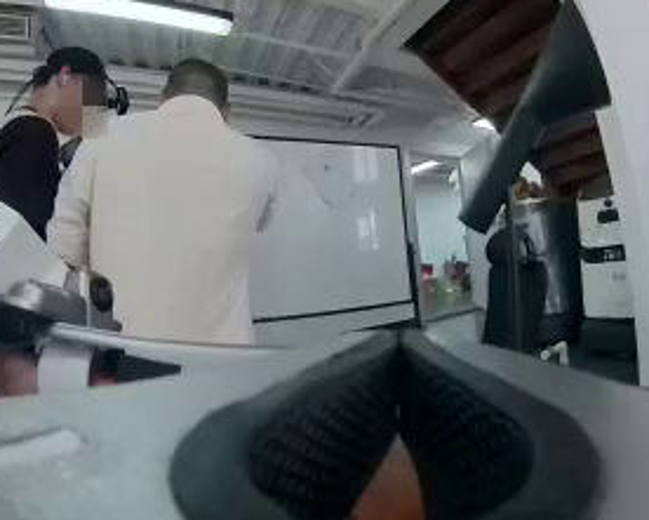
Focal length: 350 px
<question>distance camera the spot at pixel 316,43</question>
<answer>Close to 2.7 m.</answer>
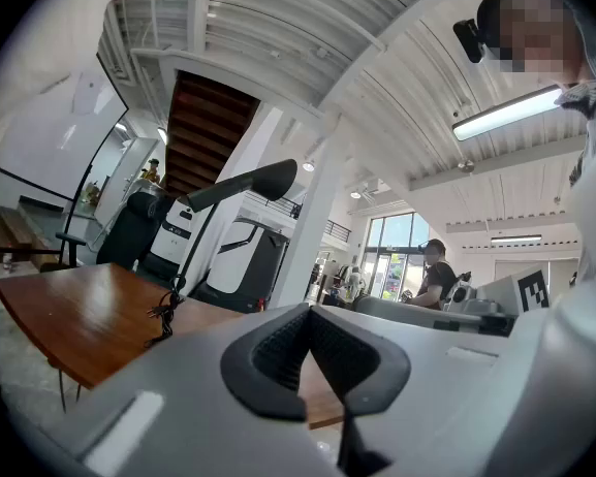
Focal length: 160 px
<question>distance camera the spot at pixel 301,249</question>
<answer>Close to 1.3 m.</answer>
